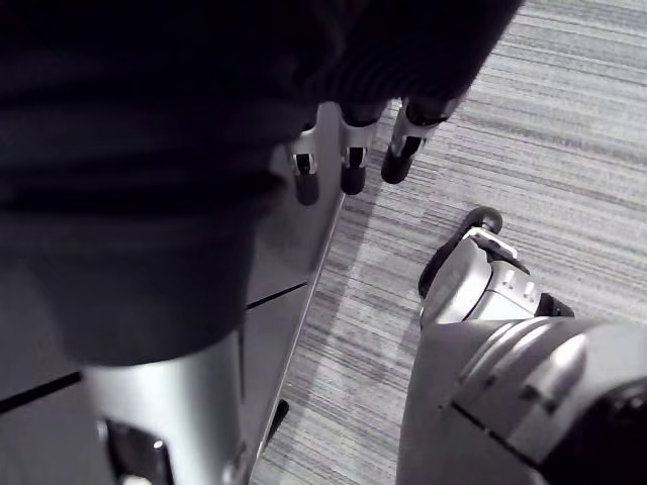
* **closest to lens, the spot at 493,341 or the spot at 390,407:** the spot at 493,341
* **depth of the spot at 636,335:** 12.0 cm
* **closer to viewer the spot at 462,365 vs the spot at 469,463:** the spot at 469,463
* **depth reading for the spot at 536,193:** 55.4 cm
